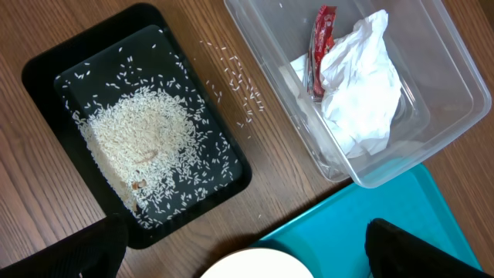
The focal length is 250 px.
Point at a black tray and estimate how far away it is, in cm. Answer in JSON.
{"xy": [64, 59], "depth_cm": 31.9}
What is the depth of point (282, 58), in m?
0.284
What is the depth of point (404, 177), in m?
0.381
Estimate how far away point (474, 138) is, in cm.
39.4
